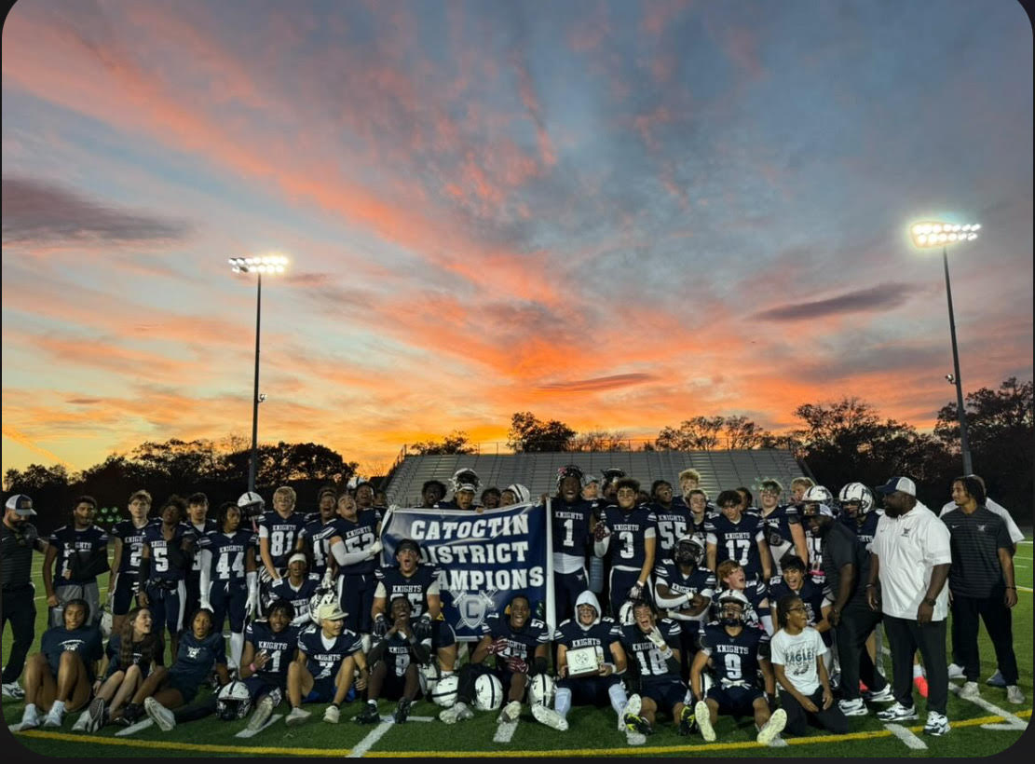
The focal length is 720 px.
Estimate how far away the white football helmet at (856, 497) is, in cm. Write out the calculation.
Endpoints: (838, 497), (873, 497)
Physical span ~ 33.1 cm
Span in pixels = 873 - 838 = 35 px
Distance from the camera = focal length * physical span / span in pixels = 720 * 33.1 / 35 = 680.9 cm
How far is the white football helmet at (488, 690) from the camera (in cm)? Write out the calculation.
Endpoints: (488, 673), (488, 712)
Physical span ~ 35.7 cm
Span in pixels = 712 - 673 = 39 px
Distance from the camera = focal length * physical span / span in pixels = 720 * 35.7 / 39 = 659.1 cm
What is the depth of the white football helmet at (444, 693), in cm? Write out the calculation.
Endpoints: (446, 674), (446, 708)
Physical span ~ 32.0 cm
Span in pixels = 708 - 674 = 34 px
Distance from the camera = focal length * physical span / span in pixels = 720 * 32.0 / 34 = 677.6 cm
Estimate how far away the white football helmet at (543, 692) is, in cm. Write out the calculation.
Endpoints: (542, 673), (542, 706)
Physical span ~ 30.3 cm
Span in pixels = 706 - 673 = 33 px
Distance from the camera = focal length * physical span / span in pixels = 720 * 30.3 / 33 = 661.1 cm
